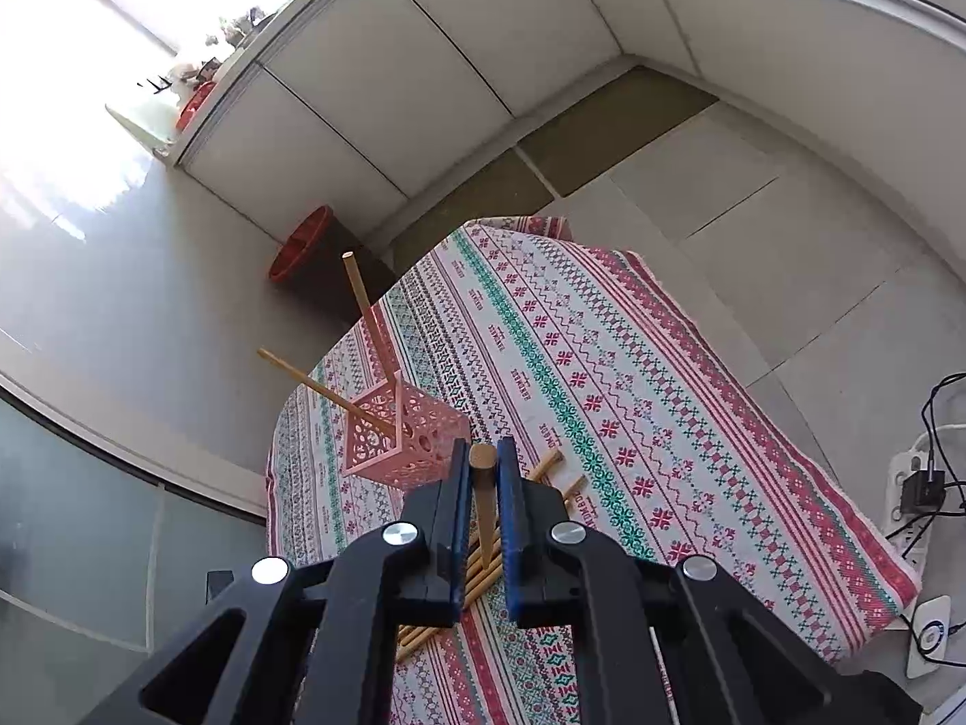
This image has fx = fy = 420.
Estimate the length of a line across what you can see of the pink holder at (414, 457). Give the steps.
Real span ≈ 9.0 cm
Edge pixels: (373, 480), (428, 395)
Span in pixels = √((428 − 373)² + (480 − 395)²) = 101 px
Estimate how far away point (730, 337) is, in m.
0.543
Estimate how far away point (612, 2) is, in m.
0.754
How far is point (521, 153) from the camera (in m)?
1.128
